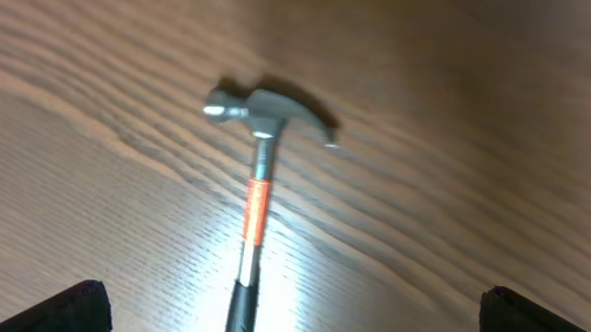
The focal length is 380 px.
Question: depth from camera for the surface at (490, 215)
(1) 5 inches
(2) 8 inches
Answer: (2)

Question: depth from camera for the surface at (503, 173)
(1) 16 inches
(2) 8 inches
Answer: (2)

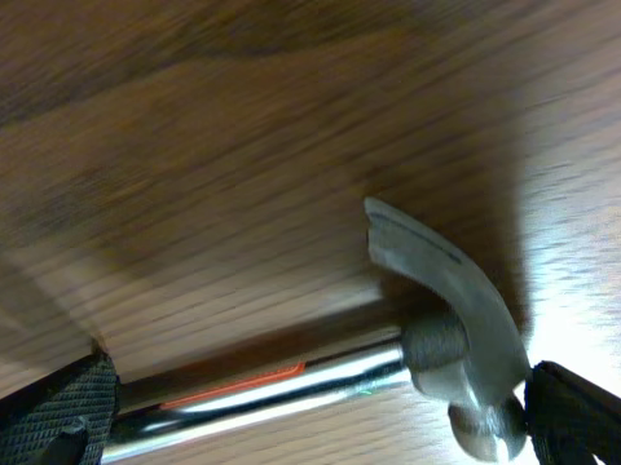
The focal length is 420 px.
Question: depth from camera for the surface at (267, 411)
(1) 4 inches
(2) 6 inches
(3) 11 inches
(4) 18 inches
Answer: (1)

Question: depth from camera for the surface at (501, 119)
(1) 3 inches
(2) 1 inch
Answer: (1)

